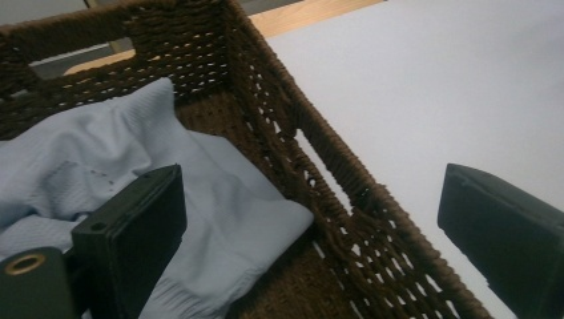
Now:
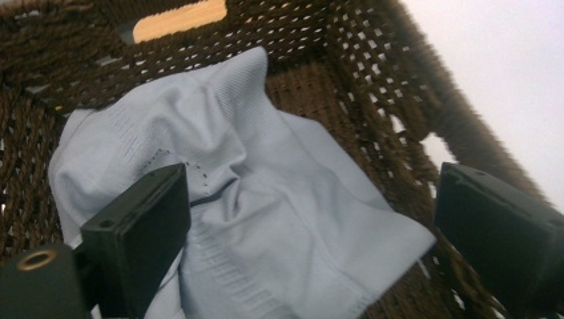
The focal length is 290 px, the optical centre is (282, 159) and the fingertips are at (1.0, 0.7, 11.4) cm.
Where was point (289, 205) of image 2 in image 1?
[188, 201]
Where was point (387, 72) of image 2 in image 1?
[264, 87]
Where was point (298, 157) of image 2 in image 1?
[206, 166]
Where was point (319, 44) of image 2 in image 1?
[227, 77]
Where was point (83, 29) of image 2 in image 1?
out of view
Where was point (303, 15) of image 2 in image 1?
[206, 52]
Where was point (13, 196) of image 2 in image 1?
out of view
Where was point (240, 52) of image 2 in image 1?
[149, 83]
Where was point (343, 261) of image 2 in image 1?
[237, 243]
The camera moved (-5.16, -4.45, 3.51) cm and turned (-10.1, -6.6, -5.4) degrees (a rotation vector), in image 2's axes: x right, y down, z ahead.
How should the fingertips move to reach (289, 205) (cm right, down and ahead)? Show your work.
Same point in image 1: (188, 201)
Lens distortion: small
With the camera's turn undone = (188, 201) rotated by (10.1, 6.6, 5.4) degrees = (223, 142)
Shift in x = 223 - 289 = -66 px
Pixels from centre = 223 - 282 = -59 px
Depth = (focal length * move right - pixels from centre * move ahead) / shift = (290 * (-5.16) - (-59) * 3.51) / (-66) = (-1496.4 - (-207.09)) / (-66) = -1289.31 / (-66) = 19.5 cm
Right of the camera = (x - centre x) * depth / focal length = (289 - 282) * 19.5 / 290 = 0.5 cm
Down from the camera = (y - centre y) * depth / focal length = (205 - 159) * 19.5 / 290 = 3.1 cm
Offset = (right, down, depth) - fingertips = (0.5, 3.1, 19.5) - (1.0, 0.7, 11.4) = (-0.5, 2.4, 8.1) cm
Between the fingers? no
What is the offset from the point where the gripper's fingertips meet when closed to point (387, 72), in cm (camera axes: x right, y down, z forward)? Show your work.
Same point in image 1: (264, 87)
Lens distortion: small
With the camera's turn undone = (264, 87) rotated by (10.1, 6.6, 5.4) degrees = (307, 30)
Shift in x = 307 - 387 = -80 px
Pixels from centre = 307 - 282 = 25 px
Depth = (focal length * move right - pixels from centre * move ahead) / shift = (290 * (-5.16) - 25 * 3.51) / (-80) = (-1496.4 - 87.75) / (-80) = -1584.15 / (-80) = 19.8 cm
Right of the camera = (x - centre x) * depth / focal length = (387 - 282) * 19.8 / 290 = 7.2 cm
Down from the camera = (y - centre y) * depth / focal length = (72 - 159) * 19.8 / 290 = -5.9 cm
Offset = (right, down, depth) - fingertips = (7.2, -5.9, 19.8) - (1.0, 0.7, 11.4) = (6.2, -6.6, 8.4) cm
Between the fingers? no
